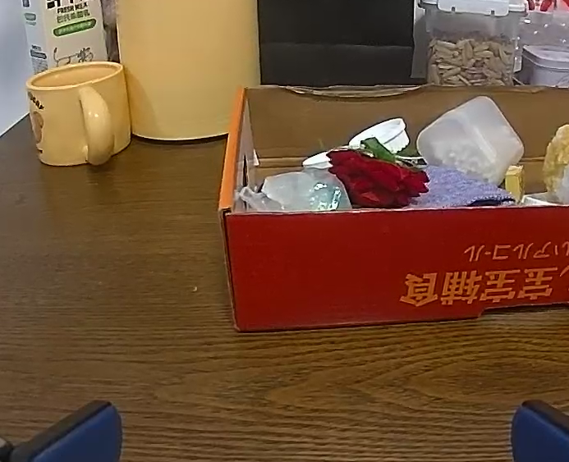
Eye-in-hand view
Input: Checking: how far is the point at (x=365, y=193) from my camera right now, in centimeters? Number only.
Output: 34.8
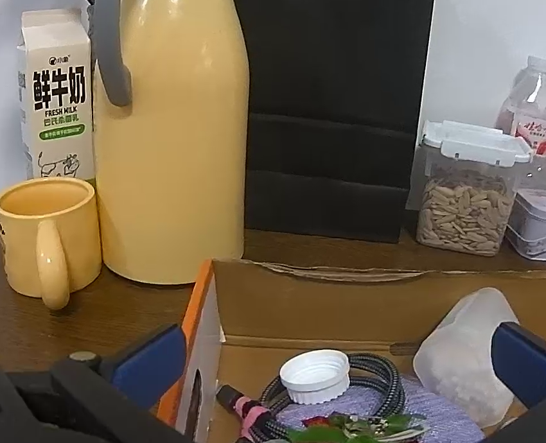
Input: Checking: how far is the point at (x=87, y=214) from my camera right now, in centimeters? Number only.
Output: 38.8
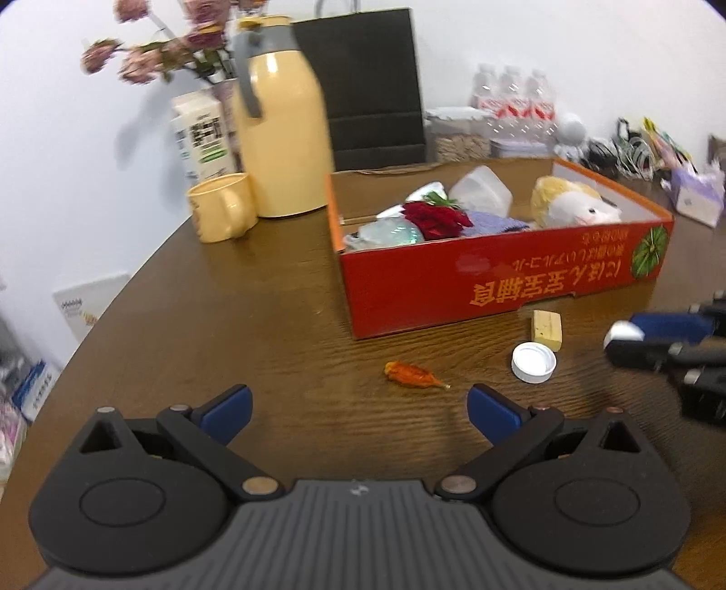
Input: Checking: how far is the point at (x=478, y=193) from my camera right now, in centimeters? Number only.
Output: 33.7
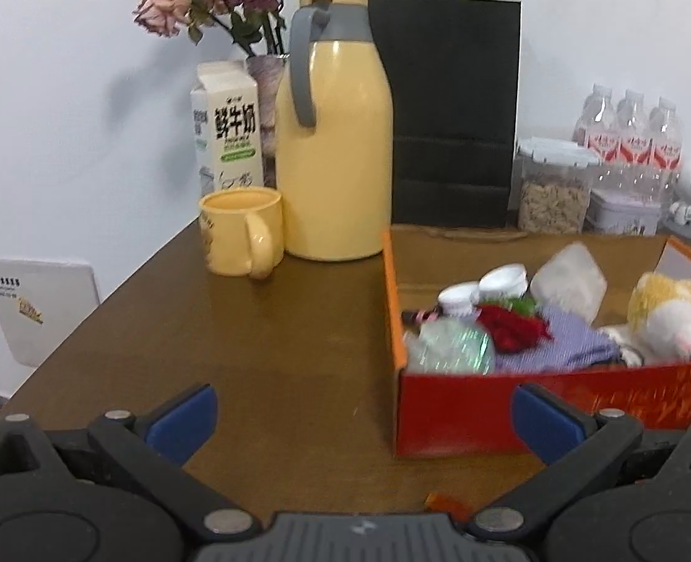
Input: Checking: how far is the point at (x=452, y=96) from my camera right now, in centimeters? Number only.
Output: 57.5
